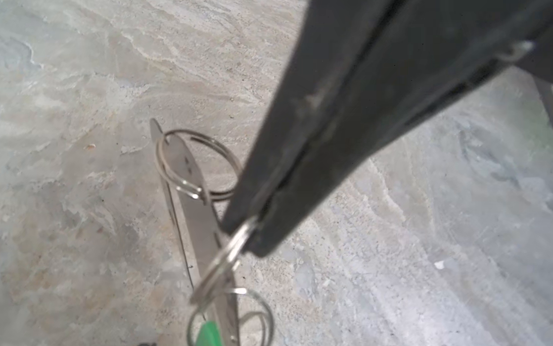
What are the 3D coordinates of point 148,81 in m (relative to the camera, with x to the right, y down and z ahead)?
(-0.143, -0.094, 0.344)

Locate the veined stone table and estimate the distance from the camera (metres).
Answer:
(1, 161), 0.275 metres

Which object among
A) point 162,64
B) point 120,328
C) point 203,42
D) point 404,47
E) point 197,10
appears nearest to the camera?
point 404,47

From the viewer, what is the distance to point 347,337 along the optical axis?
234mm

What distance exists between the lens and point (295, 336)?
0.230 meters

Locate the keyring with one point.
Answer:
[195,192]

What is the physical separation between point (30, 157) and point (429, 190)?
35.8cm

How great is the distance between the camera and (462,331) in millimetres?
246

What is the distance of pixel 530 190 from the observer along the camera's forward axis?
0.309 m

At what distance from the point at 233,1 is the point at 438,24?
0.437m

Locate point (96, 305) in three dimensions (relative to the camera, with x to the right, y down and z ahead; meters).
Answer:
(-0.132, 0.091, 0.222)

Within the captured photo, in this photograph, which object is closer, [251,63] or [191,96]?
[191,96]

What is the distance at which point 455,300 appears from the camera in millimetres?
256

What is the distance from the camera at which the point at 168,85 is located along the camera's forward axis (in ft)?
1.128

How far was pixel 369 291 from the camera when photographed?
9.91 inches

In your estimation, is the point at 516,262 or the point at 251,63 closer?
the point at 516,262

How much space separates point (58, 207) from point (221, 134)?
0.524 feet

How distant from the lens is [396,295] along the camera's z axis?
25.3 cm

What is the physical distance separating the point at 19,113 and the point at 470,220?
428 millimetres
